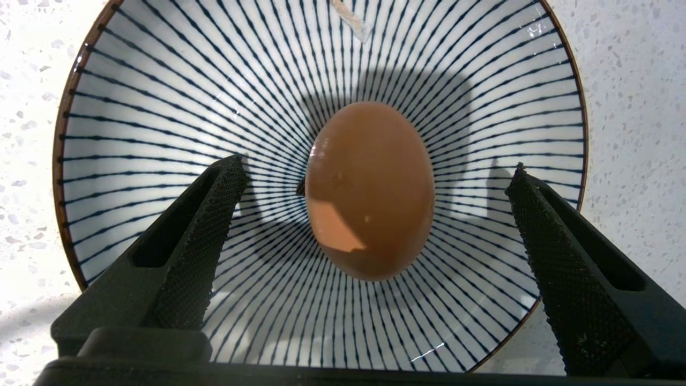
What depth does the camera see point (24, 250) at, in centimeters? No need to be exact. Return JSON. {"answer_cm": 11}
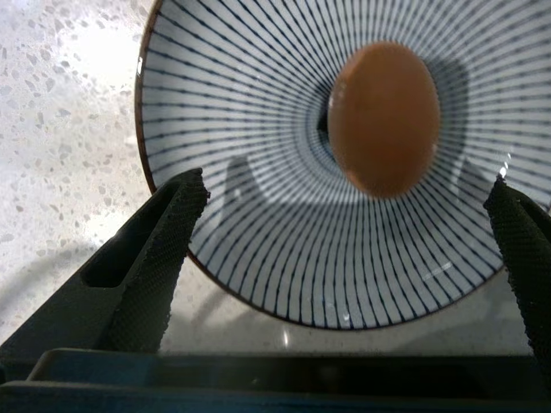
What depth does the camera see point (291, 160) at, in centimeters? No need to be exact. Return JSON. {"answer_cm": 17}
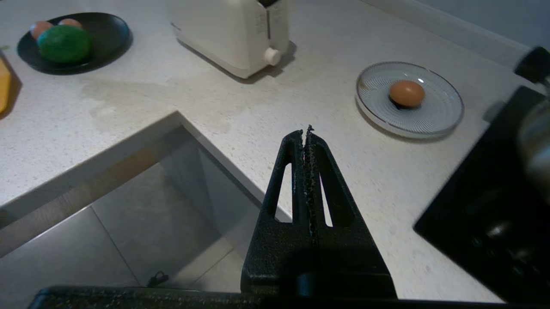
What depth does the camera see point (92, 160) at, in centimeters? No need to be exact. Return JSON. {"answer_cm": 41}
